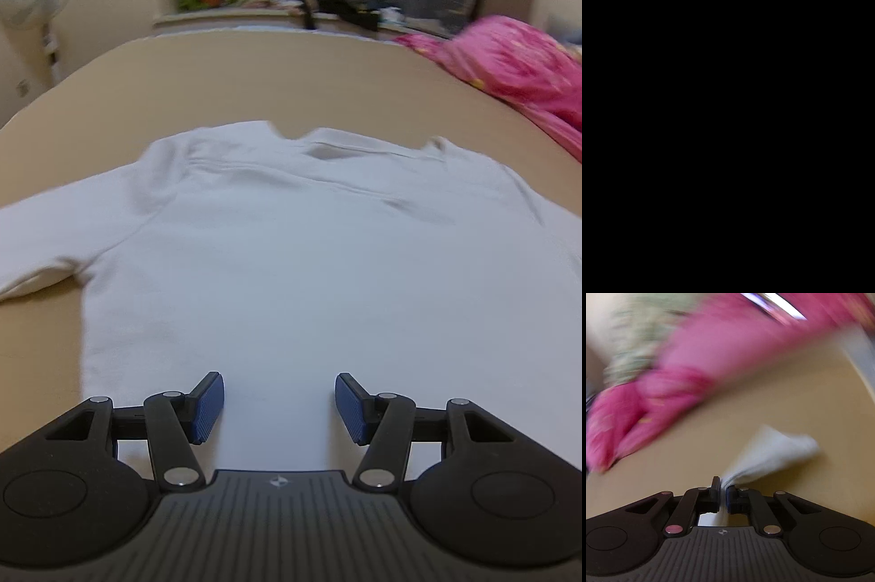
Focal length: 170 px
- Estimate how far from the lens the spot at pixel column 824, row 428 is. I need it in mm. No need to be exact. Answer in a sentence.
- The depth is 220 mm.
- Is the spot at pixel column 619, row 401 nearer the camera than the spot at pixel column 668, row 386 is? Yes or no?
- No
- which is deeper the spot at pixel column 608, row 344 or the spot at pixel column 740, row 358
Tell me briefly.
- Probably the spot at pixel column 608, row 344.
- Give me the range from the camera to the spot at pixel column 630, row 407. I need it in mm. No need to be exact. Answer in a sentence.
- The camera is 641 mm from the spot at pixel column 630, row 407.
- Find the depth of the spot at pixel column 755, row 324. I need it in mm. No need to be exact. Tell me briefly.
- Somewhere near 362 mm.
- Find the distance between the spot at pixel column 755, row 324 and the spot at pixel column 619, row 401. I need it in mm. No need to be exact. Answer in a sentence.
- I get 654 mm.
